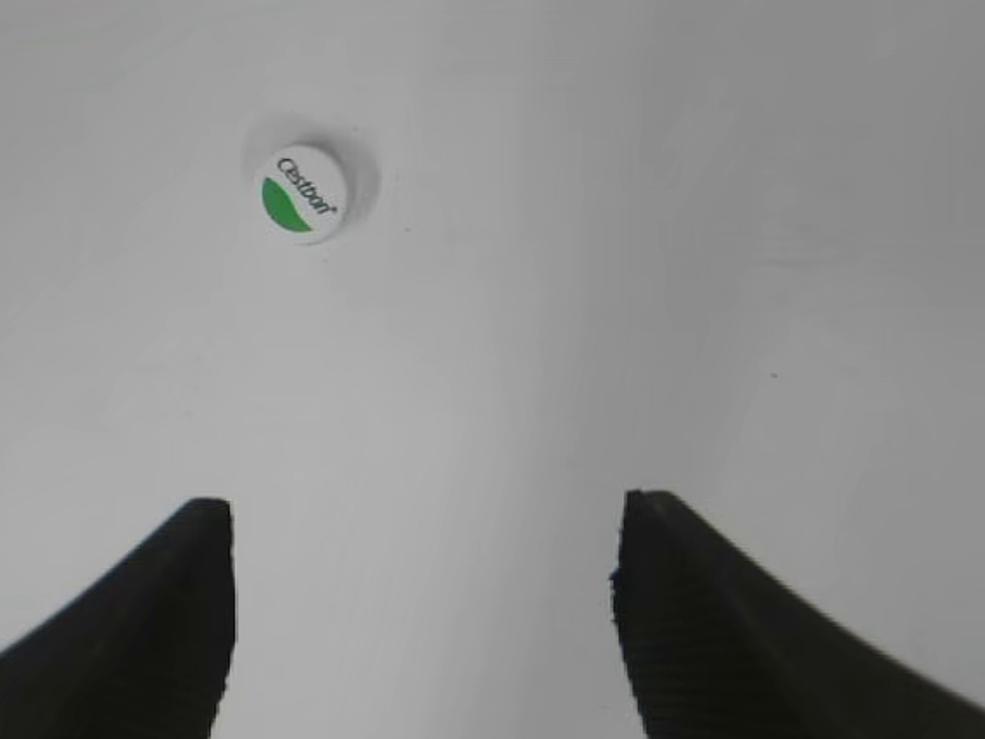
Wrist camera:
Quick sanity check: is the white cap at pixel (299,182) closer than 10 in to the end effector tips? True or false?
true
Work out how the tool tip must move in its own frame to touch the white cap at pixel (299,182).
1.4 in to the left, then 0.9 in up, then 6.4 in forward
